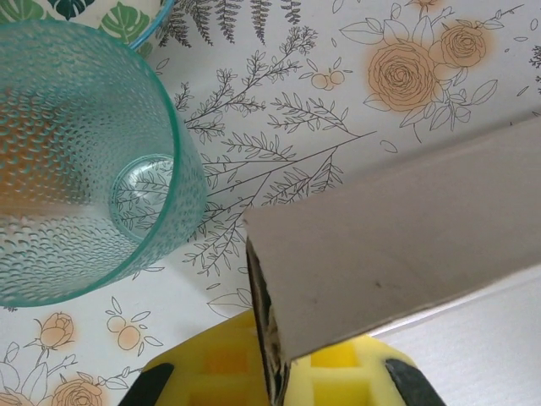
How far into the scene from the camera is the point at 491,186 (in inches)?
6.36

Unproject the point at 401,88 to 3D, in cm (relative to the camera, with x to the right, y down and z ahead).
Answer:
(7.5, -6.7, 19.0)

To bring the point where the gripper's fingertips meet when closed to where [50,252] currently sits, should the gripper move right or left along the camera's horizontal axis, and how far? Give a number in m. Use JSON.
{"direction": "left", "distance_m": 0.086}

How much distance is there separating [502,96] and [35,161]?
24.1cm

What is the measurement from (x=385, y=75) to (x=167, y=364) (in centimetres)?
18.6

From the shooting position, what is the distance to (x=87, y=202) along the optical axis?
0.538ft

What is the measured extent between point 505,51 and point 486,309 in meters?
0.149

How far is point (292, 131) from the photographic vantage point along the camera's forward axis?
0.614ft

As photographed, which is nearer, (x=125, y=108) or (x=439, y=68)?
(x=125, y=108)

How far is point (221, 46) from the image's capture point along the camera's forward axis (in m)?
0.192

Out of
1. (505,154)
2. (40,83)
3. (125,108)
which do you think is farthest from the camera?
(505,154)

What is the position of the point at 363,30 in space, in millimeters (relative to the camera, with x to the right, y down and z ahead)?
(53, -102, 194)

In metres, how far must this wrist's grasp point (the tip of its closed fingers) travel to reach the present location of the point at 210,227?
0.097

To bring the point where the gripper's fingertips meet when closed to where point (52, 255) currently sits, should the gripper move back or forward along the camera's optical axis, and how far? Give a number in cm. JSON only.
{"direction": "forward", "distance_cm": 3.0}

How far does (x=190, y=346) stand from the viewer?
70mm

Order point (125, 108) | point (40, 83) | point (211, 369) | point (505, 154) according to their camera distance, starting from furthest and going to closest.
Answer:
point (505, 154) > point (125, 108) > point (40, 83) > point (211, 369)

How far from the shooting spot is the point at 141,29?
7.20 inches

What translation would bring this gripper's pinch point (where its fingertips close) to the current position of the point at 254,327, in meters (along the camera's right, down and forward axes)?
(-0.006, -0.005, -0.015)

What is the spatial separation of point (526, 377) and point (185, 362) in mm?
192

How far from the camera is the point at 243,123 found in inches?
7.38

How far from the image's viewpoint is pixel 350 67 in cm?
19.1

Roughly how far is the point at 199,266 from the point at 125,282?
0.041 meters

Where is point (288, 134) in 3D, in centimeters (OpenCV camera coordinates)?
(0.9, -3.9, 18.7)

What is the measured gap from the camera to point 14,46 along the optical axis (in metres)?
0.096

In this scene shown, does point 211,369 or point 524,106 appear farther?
point 524,106

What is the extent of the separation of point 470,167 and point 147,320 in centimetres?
19.2
